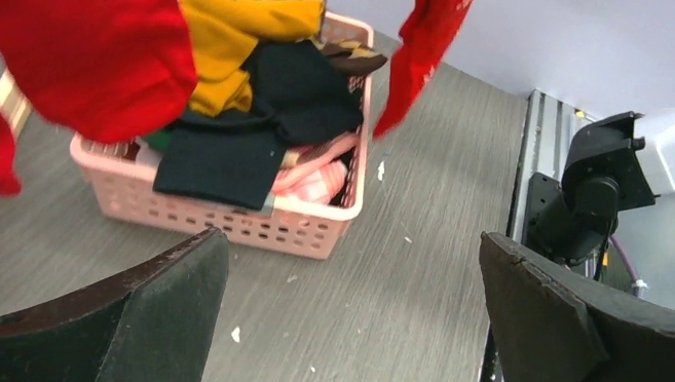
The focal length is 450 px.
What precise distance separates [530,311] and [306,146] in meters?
0.274

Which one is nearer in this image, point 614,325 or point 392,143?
point 614,325

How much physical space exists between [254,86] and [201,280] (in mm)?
293

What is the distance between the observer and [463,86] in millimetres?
644

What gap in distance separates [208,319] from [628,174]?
36.6cm

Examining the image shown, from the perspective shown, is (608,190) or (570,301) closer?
(570,301)

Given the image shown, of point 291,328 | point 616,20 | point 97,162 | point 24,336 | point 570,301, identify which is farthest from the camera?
point 616,20

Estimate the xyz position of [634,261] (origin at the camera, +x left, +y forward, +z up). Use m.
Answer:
(-0.342, 0.492, -0.081)

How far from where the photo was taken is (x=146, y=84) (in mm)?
226

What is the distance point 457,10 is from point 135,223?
0.300 metres

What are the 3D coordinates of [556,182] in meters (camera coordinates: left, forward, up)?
(-0.269, 0.531, 0.011)

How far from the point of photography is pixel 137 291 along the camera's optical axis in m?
0.093

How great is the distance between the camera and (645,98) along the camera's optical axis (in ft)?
2.066

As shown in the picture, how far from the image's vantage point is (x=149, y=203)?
1.143 feet

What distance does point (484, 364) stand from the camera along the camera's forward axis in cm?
37.0

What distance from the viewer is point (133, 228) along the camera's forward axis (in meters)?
0.373

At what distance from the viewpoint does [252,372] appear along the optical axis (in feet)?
1.058

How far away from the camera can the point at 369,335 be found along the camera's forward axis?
0.362 meters

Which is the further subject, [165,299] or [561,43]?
[561,43]

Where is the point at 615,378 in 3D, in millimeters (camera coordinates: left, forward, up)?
(-45, 68, -30)

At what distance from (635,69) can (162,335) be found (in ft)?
2.368

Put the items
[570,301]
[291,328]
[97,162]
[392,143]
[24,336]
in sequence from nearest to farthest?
[24,336]
[570,301]
[97,162]
[291,328]
[392,143]
